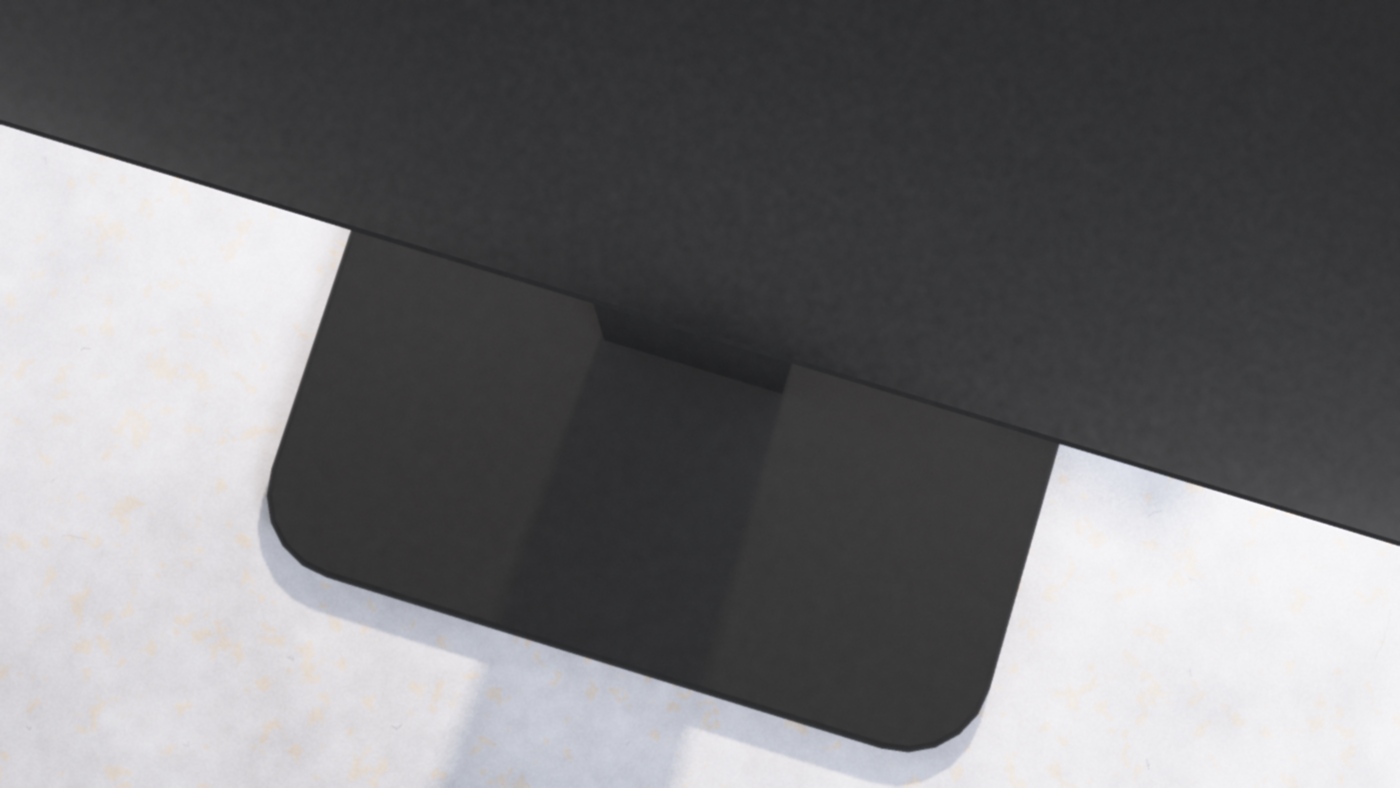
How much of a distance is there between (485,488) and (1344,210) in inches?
15.35

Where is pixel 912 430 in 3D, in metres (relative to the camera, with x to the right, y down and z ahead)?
(0.062, 0.011, 0.606)

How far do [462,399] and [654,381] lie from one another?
57 mm

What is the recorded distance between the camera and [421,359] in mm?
609

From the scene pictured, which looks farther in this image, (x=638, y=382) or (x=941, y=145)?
(x=638, y=382)

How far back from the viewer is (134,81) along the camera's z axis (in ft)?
1.270

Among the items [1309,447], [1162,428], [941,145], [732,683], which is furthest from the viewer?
[732,683]

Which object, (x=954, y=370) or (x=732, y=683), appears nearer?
(x=954, y=370)

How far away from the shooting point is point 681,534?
1.976ft

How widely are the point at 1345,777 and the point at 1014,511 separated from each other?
0.124 meters

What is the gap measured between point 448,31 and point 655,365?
1.073 feet

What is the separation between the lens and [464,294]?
0.611m

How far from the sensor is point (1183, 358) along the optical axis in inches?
13.70

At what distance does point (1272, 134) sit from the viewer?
22.4cm

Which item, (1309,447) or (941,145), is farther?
(1309,447)

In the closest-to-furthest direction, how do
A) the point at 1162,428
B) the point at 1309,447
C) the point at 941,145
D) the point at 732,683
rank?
the point at 941,145
the point at 1309,447
the point at 1162,428
the point at 732,683

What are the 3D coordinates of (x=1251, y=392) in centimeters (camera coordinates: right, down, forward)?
(9.6, 0.0, 35.8)

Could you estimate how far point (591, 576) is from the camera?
1.970ft

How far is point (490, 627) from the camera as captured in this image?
1.970ft

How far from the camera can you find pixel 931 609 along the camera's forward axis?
0.599m

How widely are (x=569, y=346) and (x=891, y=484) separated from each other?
4.06 inches

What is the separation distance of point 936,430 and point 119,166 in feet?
0.851

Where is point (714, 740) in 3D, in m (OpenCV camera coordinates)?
(0.004, 0.102, 0.604)
